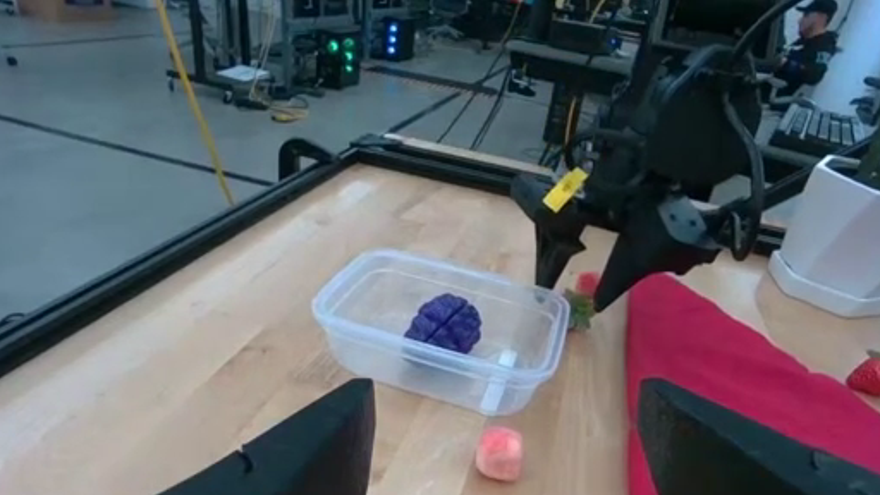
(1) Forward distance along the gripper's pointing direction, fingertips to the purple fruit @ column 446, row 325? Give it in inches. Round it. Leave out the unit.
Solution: 11
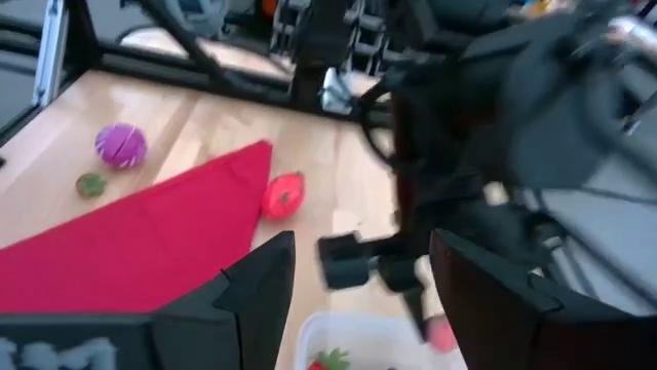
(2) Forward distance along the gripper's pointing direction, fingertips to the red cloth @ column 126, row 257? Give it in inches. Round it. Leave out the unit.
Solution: 8
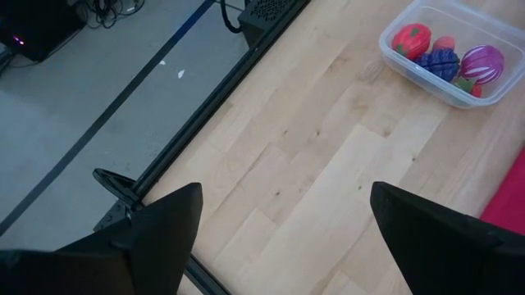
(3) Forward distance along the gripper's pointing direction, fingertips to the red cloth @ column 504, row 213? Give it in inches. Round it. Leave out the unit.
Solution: 7
